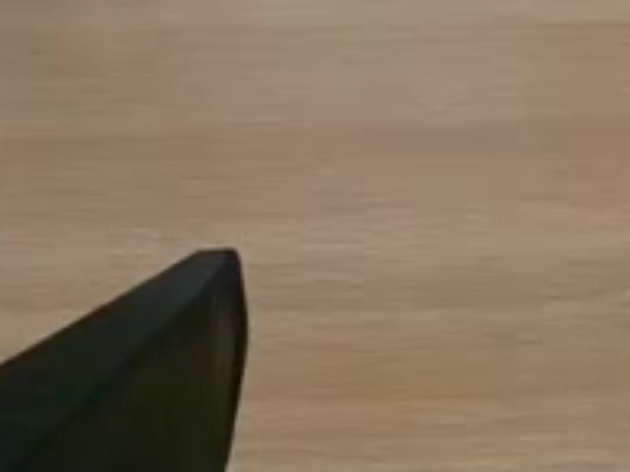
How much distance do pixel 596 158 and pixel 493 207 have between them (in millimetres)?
27

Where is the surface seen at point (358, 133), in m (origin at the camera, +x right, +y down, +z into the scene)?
(0.011, -0.024, 0.239)

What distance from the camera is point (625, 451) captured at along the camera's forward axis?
20.0cm

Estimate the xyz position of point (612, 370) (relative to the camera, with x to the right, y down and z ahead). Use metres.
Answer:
(0.061, 0.027, 0.207)

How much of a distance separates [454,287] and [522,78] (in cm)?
5.7

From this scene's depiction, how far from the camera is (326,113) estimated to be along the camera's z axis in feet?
0.792

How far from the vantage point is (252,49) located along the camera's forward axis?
0.251 m

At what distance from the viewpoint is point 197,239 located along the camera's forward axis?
229 mm

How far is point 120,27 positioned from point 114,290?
70 millimetres

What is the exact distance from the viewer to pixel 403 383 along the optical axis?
211 millimetres

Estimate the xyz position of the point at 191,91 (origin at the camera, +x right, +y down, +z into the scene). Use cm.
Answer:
(-2.8, -3.4, 24.7)

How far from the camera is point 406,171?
233 mm

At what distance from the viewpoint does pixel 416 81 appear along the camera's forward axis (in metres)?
0.244

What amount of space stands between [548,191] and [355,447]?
0.231ft

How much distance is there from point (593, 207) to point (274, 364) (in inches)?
3.02

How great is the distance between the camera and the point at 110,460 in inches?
3.11

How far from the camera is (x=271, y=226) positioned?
22.9 cm
